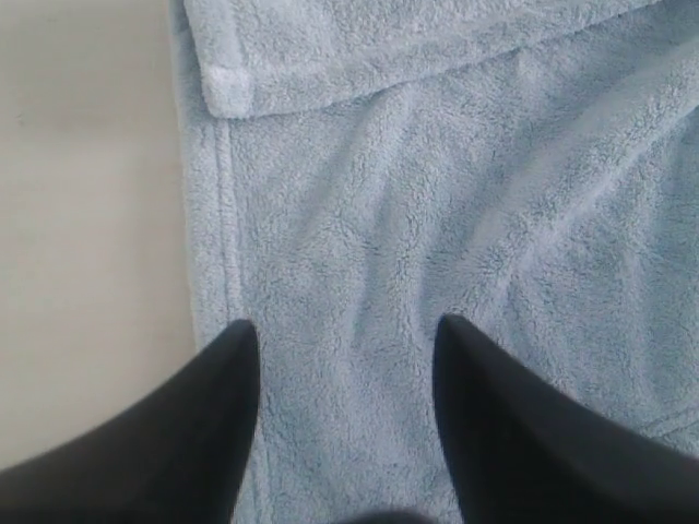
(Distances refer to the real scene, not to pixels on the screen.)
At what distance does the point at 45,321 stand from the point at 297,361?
108 millimetres

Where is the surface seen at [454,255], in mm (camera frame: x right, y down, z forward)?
(50, 9, 252)

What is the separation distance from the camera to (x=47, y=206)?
0.794ft

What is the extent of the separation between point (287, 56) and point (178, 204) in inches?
3.44

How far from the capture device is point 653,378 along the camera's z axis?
26.2cm

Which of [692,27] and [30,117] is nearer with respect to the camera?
[30,117]

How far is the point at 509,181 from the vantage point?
0.888 feet

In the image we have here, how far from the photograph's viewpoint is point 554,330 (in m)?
0.255

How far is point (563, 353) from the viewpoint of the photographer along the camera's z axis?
0.831 ft

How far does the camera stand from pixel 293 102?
254 mm

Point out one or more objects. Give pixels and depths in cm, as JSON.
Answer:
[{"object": "towel", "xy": [438, 217], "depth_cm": 25.6}]

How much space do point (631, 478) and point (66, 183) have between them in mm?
250

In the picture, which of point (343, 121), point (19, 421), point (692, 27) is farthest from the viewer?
point (692, 27)

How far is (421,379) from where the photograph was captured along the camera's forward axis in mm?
236

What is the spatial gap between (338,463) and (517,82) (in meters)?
0.212

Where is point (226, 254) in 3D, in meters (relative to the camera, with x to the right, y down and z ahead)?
(-0.054, 0.008, 0.242)

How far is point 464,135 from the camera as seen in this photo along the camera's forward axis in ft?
0.899

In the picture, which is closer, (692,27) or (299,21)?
(299,21)
